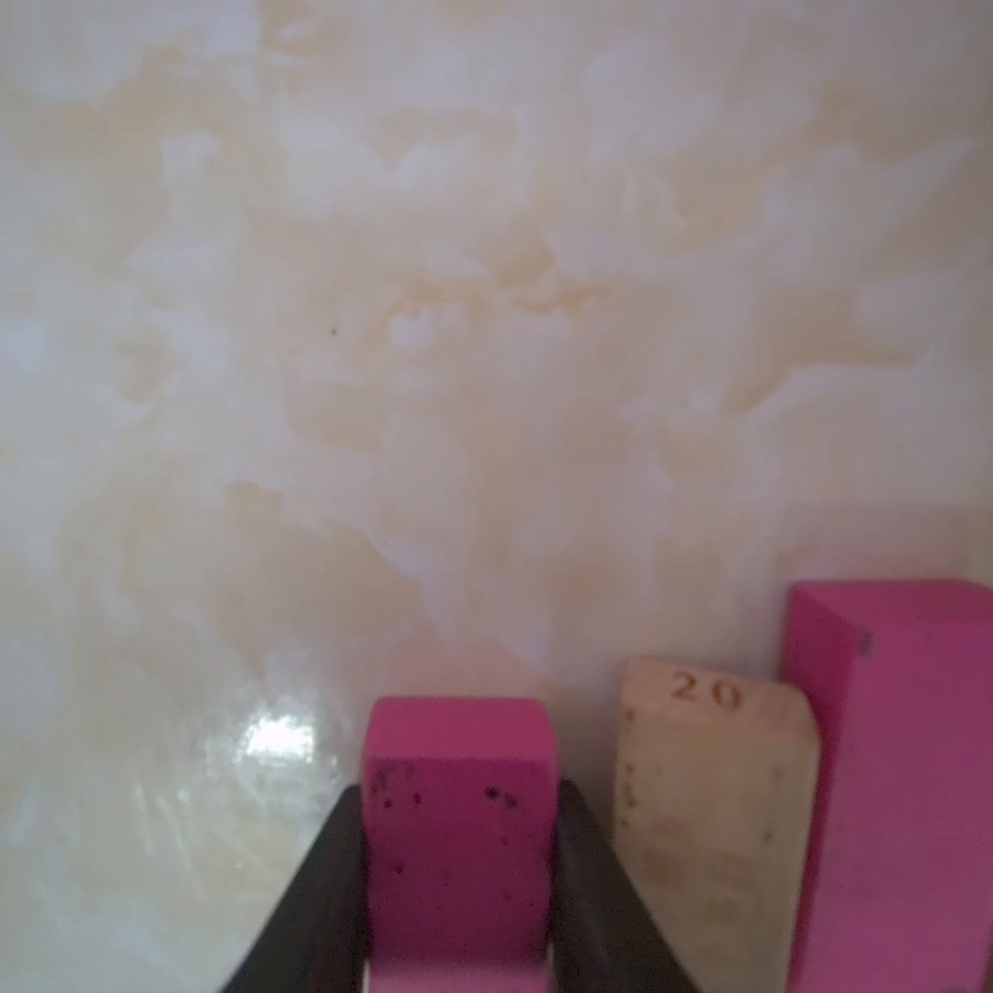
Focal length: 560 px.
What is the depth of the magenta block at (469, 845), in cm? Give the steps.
Actual size ≈ 2.7 cm
Opposite edges: (367, 845), (552, 845)
Apparent size = 552 - 367 = 185 px
Distance from the camera = focal length * actual size / apparent size = 560 * 2.7 / 185 = 8.2 cm
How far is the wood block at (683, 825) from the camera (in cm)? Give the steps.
Actual size ≈ 2.9 cm
Opposite edges: (616, 817), (805, 841)
Apparent size = sqrt((805 - 616)^2 + (841 - 817)^2) = 191 px
Distance from the camera = focal length * actual size / apparent size = 560 * 2.9 / 191 = 8.5 cm
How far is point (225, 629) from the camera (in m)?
0.093
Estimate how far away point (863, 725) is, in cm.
8.0
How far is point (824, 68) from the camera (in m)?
0.076
